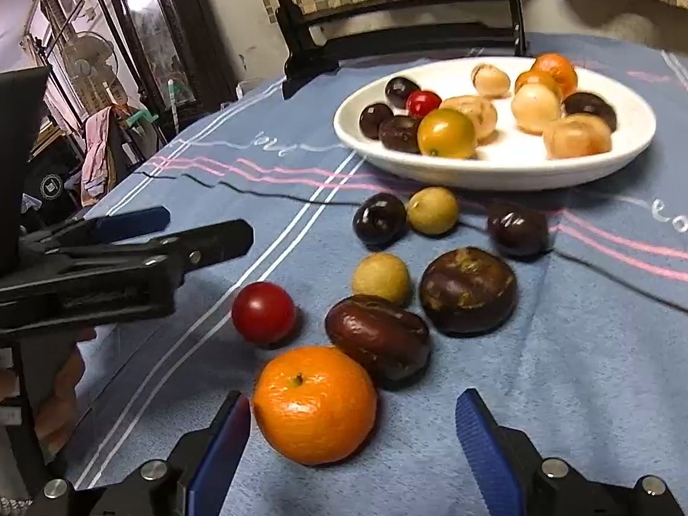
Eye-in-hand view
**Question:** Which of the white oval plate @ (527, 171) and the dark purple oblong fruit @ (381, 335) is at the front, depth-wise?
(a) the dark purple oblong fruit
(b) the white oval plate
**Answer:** a

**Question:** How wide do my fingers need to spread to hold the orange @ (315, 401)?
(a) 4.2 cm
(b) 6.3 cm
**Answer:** a

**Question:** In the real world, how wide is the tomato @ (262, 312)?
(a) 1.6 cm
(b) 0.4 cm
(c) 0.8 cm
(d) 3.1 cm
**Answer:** d

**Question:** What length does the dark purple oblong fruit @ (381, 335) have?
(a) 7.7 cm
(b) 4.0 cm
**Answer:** b

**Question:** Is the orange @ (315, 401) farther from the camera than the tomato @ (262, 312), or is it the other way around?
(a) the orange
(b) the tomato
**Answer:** b

